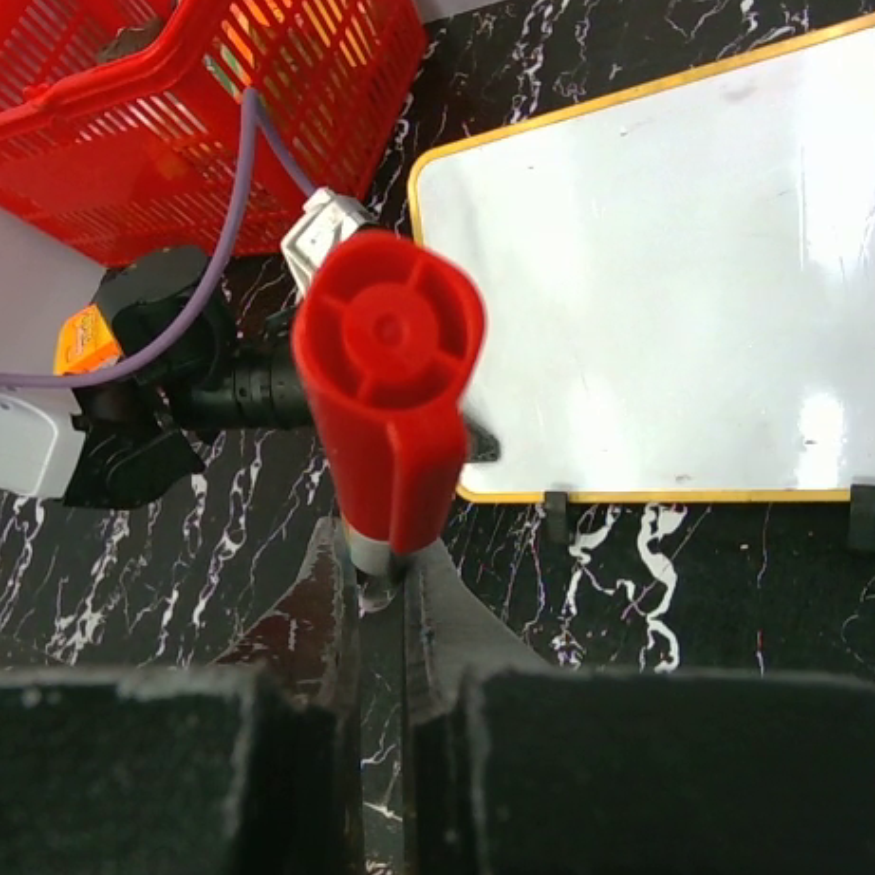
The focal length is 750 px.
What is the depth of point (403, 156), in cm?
68.6
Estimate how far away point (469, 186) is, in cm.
41.4
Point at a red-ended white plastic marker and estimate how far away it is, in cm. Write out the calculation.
Pixel: (390, 325)
Edge pixels: (308, 393), (460, 414)
Size in pixels = sqrt((460 - 308)^2 + (414 - 393)^2) = 153 px
Real size: about 1.5 cm
Depth = focal length * real size / size in pixels = 750 * 1.5 / 153 = 7.4 cm
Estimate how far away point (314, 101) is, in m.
0.60
